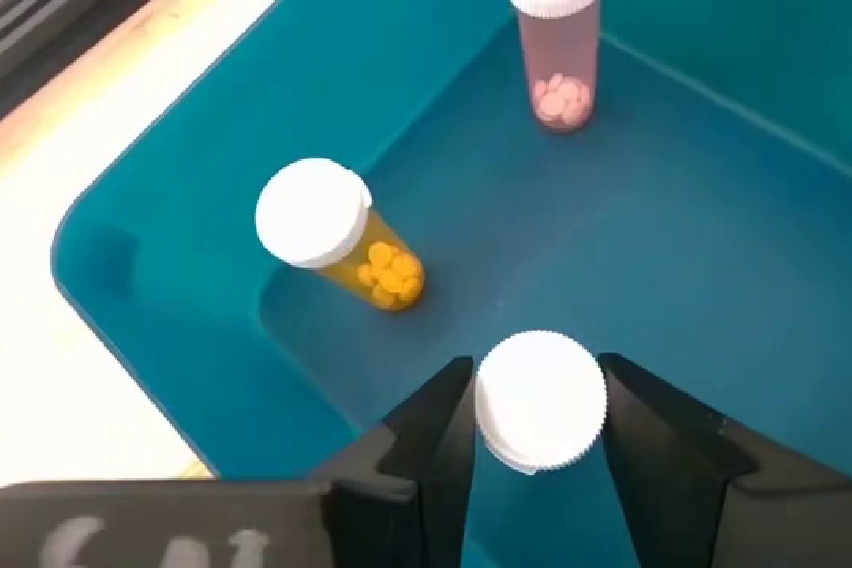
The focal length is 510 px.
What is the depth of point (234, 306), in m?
0.181
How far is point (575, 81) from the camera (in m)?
0.166
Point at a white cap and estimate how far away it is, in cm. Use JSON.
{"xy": [540, 381], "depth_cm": 10.5}
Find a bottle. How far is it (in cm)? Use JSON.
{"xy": [322, 231], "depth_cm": 12.4}
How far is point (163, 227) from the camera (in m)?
0.146
